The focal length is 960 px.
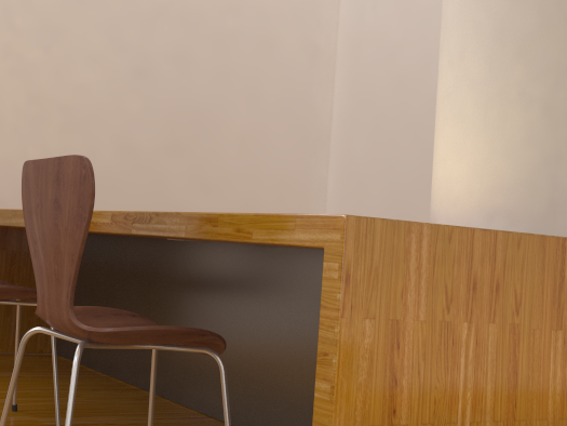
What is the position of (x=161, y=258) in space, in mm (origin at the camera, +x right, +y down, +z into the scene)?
(-449, 168, 3520)

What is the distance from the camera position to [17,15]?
4.77 m

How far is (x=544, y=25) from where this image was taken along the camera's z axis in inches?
88.2

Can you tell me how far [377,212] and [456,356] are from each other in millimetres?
3925

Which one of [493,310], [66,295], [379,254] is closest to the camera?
[379,254]

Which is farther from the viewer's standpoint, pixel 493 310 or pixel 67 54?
pixel 67 54

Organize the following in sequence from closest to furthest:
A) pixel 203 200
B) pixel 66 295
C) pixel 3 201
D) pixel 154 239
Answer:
1. pixel 66 295
2. pixel 154 239
3. pixel 3 201
4. pixel 203 200

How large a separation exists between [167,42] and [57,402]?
9.82ft

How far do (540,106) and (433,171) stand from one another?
1.08 feet

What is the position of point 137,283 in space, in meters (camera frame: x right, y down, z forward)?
(-0.56, 0.27, 3.68)

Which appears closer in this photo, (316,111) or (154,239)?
(154,239)

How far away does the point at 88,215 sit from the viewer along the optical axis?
1.64 meters

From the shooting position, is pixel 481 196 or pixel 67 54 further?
pixel 67 54

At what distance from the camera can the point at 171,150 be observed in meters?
5.25

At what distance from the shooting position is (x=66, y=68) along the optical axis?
491 centimetres

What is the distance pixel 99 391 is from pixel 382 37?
113 inches

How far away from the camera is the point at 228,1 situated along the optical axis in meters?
5.43

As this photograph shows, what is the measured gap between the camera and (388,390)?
4.61 feet

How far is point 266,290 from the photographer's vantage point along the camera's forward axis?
2.89m

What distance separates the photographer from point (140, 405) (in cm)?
322

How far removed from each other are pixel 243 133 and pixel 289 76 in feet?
1.56

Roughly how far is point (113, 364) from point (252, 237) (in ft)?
7.80

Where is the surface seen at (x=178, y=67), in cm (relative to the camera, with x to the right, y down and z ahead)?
(-58, -81, 526)
